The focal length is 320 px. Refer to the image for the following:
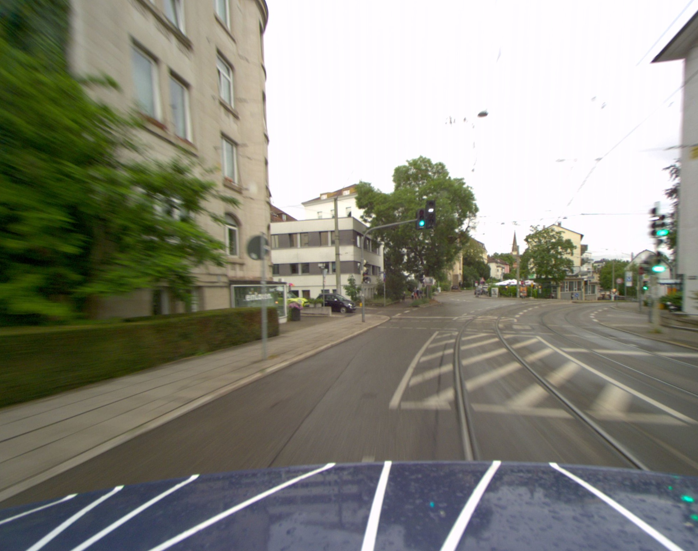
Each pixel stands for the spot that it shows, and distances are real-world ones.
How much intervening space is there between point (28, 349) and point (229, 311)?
7.24m

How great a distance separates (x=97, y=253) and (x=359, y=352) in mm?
7183

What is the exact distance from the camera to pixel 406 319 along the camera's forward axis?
19.3m

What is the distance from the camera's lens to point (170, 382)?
254 inches

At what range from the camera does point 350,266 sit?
36.1 metres

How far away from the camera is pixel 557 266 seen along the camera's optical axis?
2540 inches

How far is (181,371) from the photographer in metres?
7.36

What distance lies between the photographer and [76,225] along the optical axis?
864cm

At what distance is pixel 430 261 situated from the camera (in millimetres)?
35574

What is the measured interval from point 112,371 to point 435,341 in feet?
26.8

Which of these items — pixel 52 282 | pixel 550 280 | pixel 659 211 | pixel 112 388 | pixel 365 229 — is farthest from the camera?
pixel 550 280

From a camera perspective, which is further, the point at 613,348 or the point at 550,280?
the point at 550,280

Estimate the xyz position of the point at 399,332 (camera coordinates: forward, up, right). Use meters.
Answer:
(12.98, -2.37, 2.19)

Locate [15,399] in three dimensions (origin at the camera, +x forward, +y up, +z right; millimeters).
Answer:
(5000, -1748, -4566)

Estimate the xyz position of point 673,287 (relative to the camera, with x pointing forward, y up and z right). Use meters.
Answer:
(31.07, -1.19, 35.77)

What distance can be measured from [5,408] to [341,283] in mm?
27818

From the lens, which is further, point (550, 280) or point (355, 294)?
point (550, 280)

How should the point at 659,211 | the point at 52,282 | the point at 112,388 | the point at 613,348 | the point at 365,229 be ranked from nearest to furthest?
the point at 112,388
the point at 52,282
the point at 613,348
the point at 659,211
the point at 365,229

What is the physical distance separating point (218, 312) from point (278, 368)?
5.40m

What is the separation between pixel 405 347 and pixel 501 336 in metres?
4.07

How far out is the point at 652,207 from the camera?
36.6ft

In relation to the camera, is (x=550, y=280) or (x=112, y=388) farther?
(x=550, y=280)

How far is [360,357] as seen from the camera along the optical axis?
28.5 feet
